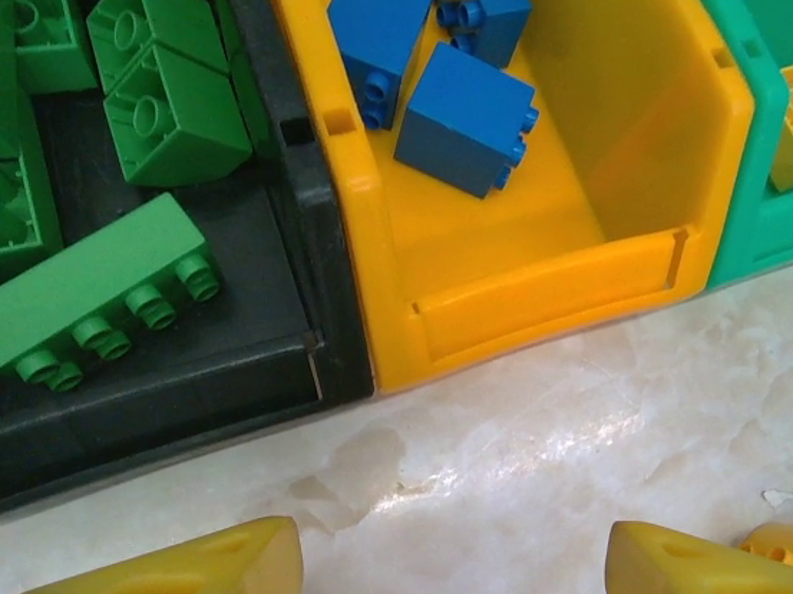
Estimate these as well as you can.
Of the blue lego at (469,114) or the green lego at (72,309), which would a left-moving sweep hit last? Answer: the green lego
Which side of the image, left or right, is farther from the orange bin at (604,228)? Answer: left
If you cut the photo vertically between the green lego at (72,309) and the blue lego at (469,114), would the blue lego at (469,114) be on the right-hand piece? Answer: yes
